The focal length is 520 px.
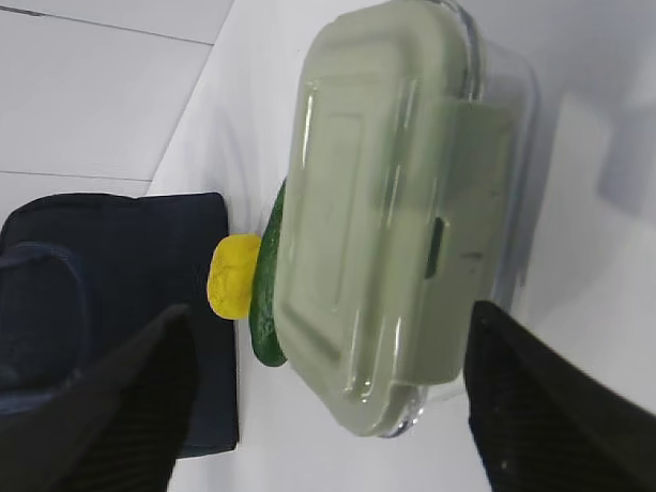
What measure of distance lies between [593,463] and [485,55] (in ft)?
0.35

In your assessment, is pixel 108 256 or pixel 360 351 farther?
pixel 108 256

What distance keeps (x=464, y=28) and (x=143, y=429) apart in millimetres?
120

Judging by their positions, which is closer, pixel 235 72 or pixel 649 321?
pixel 649 321

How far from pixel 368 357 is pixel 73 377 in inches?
11.04

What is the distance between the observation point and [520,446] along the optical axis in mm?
90

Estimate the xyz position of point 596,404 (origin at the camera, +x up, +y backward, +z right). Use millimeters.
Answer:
(-23, -78, 39)

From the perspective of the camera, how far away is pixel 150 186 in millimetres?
938

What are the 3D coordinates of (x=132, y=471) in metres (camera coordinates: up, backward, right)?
(-0.036, -0.087, -0.031)

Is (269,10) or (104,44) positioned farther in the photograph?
(104,44)

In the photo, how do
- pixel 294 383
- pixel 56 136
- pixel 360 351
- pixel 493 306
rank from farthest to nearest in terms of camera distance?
1. pixel 56 136
2. pixel 294 383
3. pixel 360 351
4. pixel 493 306

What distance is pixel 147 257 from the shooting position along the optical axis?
17.51 inches

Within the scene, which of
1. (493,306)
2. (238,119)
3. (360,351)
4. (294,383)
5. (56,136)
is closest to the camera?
(493,306)

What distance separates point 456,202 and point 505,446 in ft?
0.25

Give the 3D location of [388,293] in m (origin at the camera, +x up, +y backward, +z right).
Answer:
(-0.015, -0.161, 0.019)

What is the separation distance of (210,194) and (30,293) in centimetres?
17.9

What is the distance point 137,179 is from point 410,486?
807mm

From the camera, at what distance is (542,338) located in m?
0.18

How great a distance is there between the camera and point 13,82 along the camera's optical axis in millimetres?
608

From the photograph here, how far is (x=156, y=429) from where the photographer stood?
0.321 feet

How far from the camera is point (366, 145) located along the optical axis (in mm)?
166

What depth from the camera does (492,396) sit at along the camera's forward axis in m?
0.10

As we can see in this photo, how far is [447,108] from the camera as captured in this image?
0.14 meters
